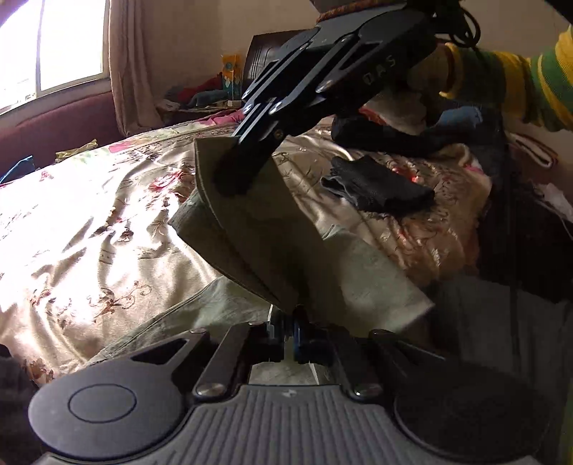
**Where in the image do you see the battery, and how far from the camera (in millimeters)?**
There isn't a battery in this view.

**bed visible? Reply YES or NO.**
YES.

